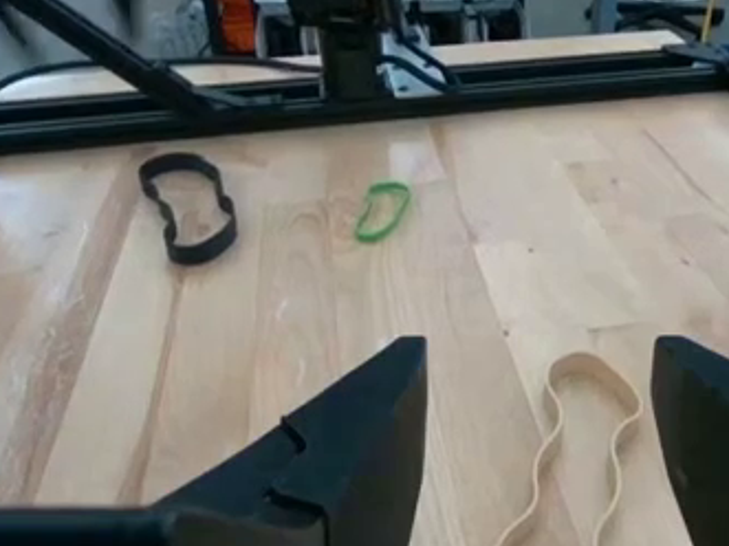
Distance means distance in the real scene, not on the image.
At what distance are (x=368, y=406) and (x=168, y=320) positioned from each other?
374mm

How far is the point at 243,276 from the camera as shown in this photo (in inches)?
18.40

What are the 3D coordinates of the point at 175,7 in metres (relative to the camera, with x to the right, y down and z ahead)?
(-0.683, -0.976, 2.689)

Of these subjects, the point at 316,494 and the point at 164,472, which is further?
the point at 164,472

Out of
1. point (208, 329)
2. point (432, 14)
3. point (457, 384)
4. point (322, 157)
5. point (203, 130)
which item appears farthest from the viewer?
point (432, 14)

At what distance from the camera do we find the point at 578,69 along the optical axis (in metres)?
0.66

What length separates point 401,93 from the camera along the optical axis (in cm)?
63.5

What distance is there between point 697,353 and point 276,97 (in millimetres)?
587

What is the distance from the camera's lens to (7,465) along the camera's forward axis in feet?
1.19

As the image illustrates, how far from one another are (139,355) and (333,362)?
0.354 feet

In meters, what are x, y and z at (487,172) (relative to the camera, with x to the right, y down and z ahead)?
(0.098, -0.079, 0.548)

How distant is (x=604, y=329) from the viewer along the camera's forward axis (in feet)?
1.29

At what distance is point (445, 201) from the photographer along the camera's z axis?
518mm

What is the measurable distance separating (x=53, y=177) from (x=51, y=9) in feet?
0.42

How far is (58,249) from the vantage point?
20.07 inches

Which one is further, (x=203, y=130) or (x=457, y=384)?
(x=203, y=130)

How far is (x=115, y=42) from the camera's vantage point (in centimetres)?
59.1
